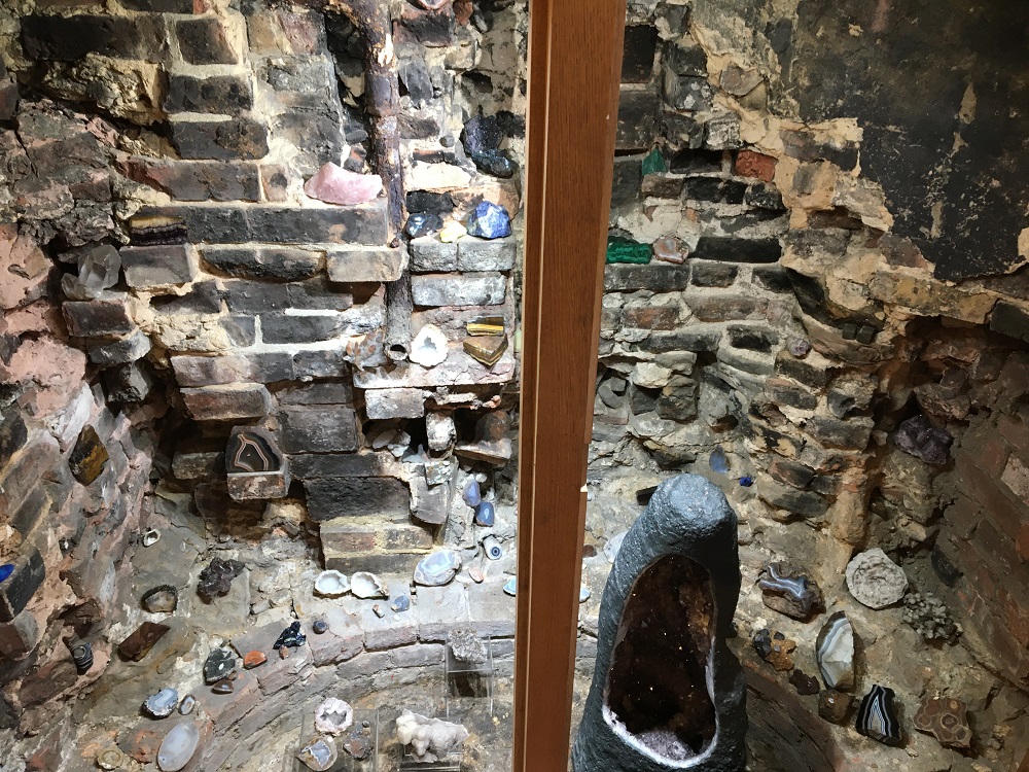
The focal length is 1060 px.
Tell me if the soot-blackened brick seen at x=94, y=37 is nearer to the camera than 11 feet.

yes

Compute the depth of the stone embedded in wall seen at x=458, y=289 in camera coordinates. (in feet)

5.7 feet

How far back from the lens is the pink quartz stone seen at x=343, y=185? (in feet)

5.3 feet

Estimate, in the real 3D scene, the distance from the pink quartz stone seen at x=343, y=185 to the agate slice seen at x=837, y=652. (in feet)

3.6 feet

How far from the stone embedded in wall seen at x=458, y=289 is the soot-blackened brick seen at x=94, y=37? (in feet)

2.1 feet

